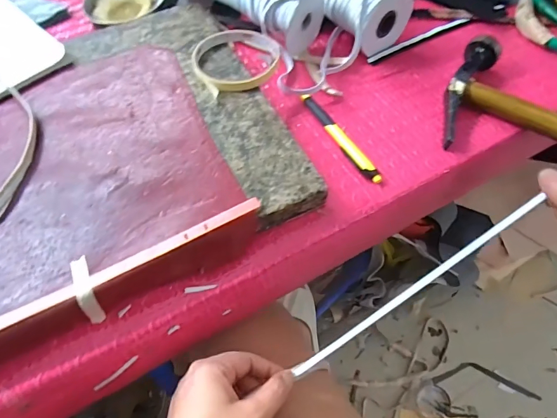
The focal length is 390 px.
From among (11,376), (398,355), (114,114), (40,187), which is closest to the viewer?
(11,376)

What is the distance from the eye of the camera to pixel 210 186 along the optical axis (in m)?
0.311

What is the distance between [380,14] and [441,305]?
2.735ft

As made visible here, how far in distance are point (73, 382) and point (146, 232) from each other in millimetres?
120

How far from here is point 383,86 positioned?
0.405m

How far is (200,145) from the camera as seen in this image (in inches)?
13.09

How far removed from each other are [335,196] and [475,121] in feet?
0.540

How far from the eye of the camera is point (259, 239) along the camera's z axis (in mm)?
313

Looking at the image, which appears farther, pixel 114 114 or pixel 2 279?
pixel 114 114

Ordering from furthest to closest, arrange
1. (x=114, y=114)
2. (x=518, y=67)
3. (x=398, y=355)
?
1. (x=398, y=355)
2. (x=518, y=67)
3. (x=114, y=114)

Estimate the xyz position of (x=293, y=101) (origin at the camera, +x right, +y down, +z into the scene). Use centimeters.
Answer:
(1.5, -10.9, 39.7)

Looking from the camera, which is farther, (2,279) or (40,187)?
(40,187)

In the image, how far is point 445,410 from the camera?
0.903 meters

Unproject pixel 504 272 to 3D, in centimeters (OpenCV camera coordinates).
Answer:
(56.3, 15.9, 96.8)

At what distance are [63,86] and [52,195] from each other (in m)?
0.126

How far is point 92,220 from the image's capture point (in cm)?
30.0

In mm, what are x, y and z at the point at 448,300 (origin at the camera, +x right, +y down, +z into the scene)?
(445, 239, 1017)

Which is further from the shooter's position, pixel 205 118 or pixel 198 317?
pixel 205 118

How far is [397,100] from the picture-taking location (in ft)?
1.293

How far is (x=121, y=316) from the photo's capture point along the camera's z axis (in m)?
0.286

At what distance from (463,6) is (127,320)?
0.493 metres

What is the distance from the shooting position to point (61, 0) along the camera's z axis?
0.478 m

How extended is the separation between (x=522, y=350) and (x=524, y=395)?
0.335 feet
